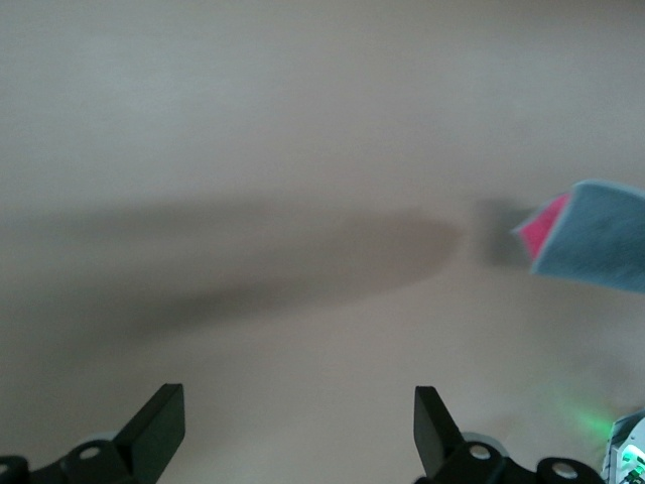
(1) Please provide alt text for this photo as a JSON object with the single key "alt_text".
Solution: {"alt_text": "A view from a robot gripper with two black fingers above a plain, pale surface, with a blue and pink cloth at the right and a green light in the lower right corner."}
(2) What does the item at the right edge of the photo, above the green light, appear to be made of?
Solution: It appears to be made of a soft, textured fabric.
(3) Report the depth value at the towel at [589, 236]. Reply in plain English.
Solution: Estimated at 0.427 meters.
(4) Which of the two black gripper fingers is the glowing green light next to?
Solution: The glowing green light is next to the right gripper finger.
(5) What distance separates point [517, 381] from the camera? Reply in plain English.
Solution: I'd say 0.681 meters.
